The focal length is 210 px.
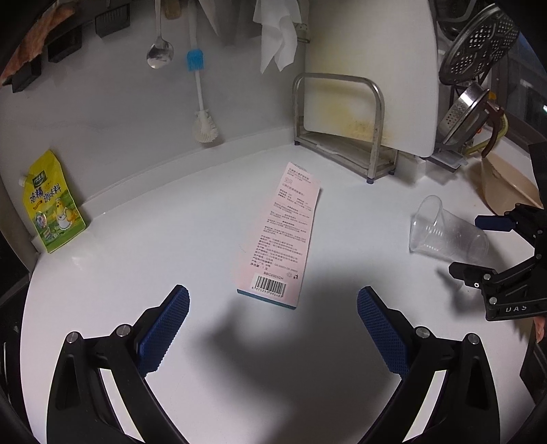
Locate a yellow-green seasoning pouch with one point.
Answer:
[51,205]

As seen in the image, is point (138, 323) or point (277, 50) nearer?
point (138, 323)

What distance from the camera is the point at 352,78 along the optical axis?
23.9 cm

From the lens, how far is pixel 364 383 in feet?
0.38

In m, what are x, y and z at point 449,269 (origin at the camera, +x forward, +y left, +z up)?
(0.152, -0.176, -0.041)

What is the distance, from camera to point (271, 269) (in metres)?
0.19

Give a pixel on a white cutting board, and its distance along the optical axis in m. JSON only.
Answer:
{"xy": [373, 68], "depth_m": 0.221}

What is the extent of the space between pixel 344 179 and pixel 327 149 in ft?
0.27

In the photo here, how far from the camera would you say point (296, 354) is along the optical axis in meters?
0.14

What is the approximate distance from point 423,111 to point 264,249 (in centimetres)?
27.3

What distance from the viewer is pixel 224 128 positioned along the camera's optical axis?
0.37 metres

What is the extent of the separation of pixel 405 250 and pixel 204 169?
37.4 cm

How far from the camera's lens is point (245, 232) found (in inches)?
9.82

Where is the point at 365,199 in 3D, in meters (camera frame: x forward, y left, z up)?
(0.284, -0.134, 0.042)

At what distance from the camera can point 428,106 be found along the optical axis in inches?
7.18

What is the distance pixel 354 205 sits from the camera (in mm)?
277

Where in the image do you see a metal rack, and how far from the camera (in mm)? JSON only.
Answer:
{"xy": [345, 126], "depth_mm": 317}

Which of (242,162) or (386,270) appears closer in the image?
(386,270)

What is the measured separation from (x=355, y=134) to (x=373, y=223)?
0.16 m

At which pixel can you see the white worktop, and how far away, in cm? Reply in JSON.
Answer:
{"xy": [137, 273], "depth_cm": 20.8}

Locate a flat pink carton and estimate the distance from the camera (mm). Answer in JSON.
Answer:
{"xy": [279, 236], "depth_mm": 220}

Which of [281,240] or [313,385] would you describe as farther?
[281,240]
